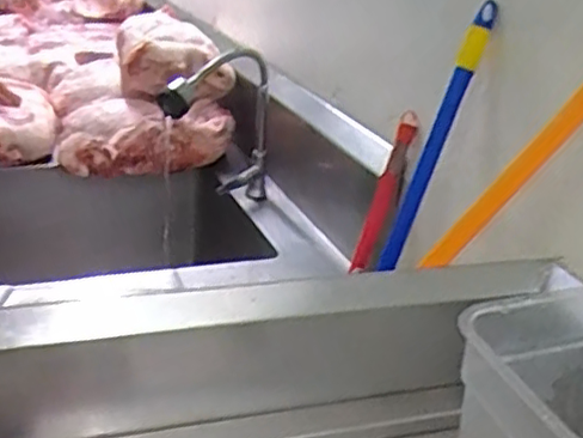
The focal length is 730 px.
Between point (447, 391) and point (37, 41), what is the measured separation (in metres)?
1.546

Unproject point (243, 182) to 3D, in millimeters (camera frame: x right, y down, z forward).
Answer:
(-91, -69, 1376)

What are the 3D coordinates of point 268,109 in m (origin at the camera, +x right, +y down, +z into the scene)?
(-0.044, -0.204, 1.363)

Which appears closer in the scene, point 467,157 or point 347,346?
point 347,346

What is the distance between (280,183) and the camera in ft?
4.634

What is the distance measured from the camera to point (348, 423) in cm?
71.9

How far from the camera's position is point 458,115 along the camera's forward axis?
905 millimetres

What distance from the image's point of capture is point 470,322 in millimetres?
617

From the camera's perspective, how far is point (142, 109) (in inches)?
55.36

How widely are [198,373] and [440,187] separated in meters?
0.411

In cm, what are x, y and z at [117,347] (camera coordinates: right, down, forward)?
(-15.1, 11.1, 62.7)

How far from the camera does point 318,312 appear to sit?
2.336ft

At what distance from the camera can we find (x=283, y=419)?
2.289 feet

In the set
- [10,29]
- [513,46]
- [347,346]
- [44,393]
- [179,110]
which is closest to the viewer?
[44,393]

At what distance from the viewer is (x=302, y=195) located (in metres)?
1.416

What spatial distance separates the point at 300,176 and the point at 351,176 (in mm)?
98

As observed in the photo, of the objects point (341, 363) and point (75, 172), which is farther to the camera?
point (75, 172)

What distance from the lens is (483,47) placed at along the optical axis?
34.65 inches

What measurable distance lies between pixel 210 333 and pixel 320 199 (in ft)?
2.595

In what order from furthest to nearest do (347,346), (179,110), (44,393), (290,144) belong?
(290,144), (179,110), (347,346), (44,393)

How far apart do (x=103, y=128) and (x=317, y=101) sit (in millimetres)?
429

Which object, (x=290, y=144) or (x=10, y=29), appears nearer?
(x=290, y=144)

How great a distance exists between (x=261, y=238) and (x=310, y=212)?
0.114 m
